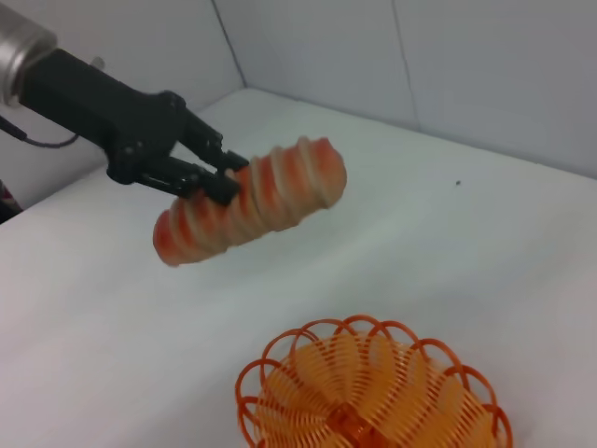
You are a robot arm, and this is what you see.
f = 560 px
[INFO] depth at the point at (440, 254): 0.47m
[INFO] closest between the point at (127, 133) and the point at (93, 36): the point at (127, 133)
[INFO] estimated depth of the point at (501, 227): 0.47m
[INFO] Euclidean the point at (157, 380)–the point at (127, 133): 0.22m
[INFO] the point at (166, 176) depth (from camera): 0.33m
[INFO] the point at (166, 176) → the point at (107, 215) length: 0.43m
